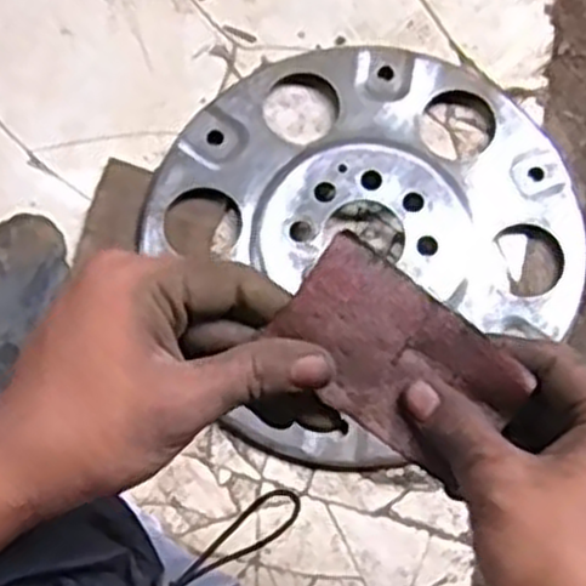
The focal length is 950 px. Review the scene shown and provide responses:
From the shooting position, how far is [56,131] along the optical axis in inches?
25.26

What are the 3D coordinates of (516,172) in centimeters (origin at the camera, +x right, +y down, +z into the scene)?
(13.9, -7.5, 59.4)

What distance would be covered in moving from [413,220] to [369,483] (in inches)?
6.39

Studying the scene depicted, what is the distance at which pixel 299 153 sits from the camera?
609mm

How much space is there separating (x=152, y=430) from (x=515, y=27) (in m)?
0.423

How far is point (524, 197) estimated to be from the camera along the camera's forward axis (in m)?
0.590

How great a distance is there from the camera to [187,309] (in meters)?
0.360

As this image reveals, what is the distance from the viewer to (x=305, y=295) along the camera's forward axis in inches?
14.44

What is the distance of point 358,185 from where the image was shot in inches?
23.40

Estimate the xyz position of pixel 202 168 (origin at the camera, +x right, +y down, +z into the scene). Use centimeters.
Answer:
(-5.5, -7.6, 61.1)

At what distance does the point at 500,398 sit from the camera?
0.370m

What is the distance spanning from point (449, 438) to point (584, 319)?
25.2cm

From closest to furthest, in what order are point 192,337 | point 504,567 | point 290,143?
point 504,567 → point 192,337 → point 290,143

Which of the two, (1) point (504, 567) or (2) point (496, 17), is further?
(2) point (496, 17)

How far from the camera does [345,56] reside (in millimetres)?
633

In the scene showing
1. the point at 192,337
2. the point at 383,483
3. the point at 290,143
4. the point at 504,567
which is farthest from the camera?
the point at 290,143

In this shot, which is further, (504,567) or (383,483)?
(383,483)

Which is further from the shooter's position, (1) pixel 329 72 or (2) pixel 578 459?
(1) pixel 329 72

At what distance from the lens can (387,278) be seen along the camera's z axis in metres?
0.372

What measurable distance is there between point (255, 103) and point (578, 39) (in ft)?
0.706

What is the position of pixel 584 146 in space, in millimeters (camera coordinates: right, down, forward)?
(186, -94, 605)

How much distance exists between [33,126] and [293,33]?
6.95 inches

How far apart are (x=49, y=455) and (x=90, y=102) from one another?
0.361m
